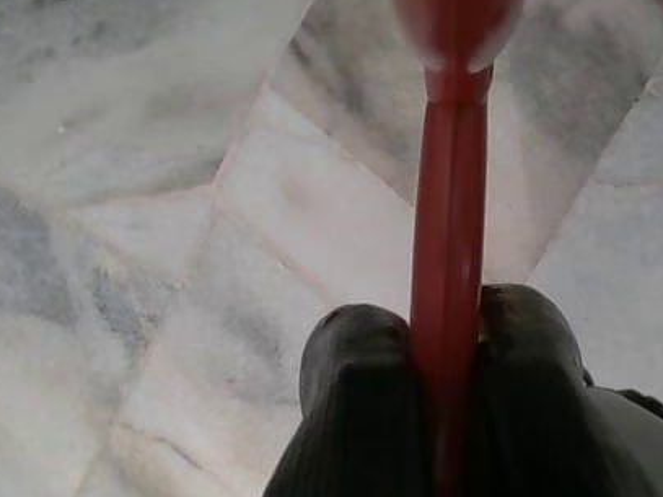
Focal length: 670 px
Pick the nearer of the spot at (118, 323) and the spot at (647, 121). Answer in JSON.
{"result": "spot at (647, 121)"}

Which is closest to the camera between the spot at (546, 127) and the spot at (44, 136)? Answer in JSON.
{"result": "spot at (546, 127)"}

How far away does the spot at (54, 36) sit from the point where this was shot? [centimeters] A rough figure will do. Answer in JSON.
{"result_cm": 70}

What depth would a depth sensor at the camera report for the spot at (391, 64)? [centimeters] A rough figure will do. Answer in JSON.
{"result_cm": 63}

